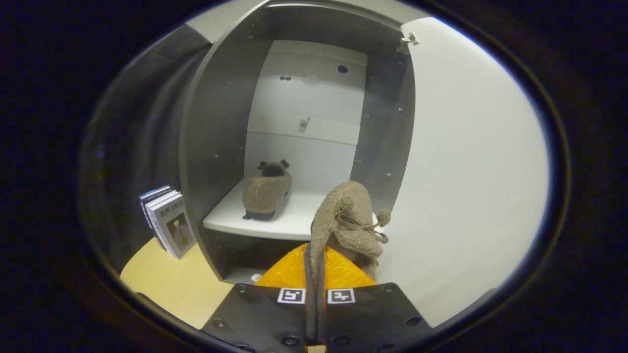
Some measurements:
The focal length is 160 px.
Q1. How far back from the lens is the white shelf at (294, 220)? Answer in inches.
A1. Approximately 11.0 in.

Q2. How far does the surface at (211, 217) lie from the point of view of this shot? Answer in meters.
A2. I'd estimate 0.230 m.

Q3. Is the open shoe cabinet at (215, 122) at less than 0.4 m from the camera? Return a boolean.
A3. True

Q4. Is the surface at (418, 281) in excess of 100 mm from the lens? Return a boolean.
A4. True

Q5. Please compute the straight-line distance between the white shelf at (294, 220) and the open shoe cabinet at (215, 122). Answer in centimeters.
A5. Around 25.0 cm.

